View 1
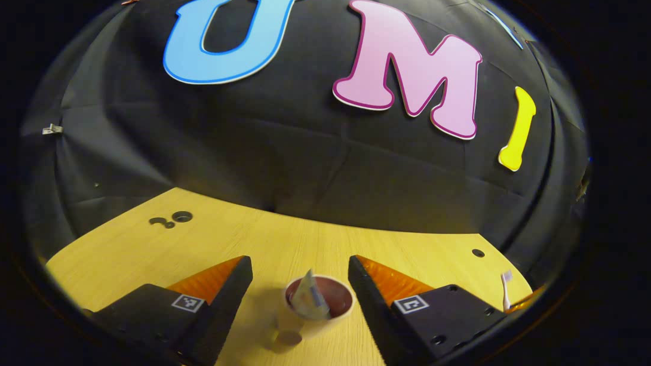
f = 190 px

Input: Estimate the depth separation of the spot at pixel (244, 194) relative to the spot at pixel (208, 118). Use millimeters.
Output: Around 111 mm.
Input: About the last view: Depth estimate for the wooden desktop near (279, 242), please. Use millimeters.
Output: Around 357 mm.
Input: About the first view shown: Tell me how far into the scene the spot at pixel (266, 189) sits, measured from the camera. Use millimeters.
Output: Around 431 mm.
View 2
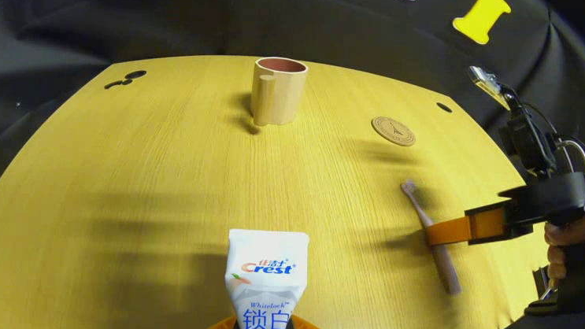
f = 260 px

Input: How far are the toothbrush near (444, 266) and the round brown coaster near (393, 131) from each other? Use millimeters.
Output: Around 288 mm.
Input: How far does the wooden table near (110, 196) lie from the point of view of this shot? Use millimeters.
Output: Around 237 mm.
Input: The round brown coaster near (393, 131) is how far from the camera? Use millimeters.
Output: Around 448 mm.
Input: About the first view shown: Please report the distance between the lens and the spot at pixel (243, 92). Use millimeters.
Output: Around 303 mm.
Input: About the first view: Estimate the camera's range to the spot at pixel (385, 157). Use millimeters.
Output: Around 380 mm.
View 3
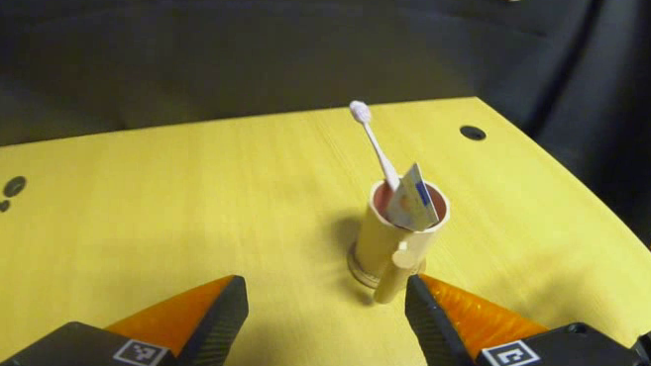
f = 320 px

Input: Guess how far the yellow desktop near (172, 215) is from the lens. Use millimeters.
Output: Around 381 mm.
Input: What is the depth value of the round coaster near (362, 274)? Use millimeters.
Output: Around 339 mm.
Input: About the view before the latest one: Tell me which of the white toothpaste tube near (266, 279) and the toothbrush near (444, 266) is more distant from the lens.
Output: The toothbrush.
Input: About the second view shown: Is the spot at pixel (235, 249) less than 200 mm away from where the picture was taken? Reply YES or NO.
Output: YES.
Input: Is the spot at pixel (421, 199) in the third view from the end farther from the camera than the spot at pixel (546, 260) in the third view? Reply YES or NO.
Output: YES.
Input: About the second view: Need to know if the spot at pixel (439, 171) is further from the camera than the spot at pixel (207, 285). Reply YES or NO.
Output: YES.
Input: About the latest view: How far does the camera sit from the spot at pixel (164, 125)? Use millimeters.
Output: Around 492 mm.
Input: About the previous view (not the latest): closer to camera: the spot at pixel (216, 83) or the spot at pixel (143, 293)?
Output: The spot at pixel (143, 293).
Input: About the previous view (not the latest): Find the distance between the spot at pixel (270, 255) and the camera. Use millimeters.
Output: Around 125 mm.
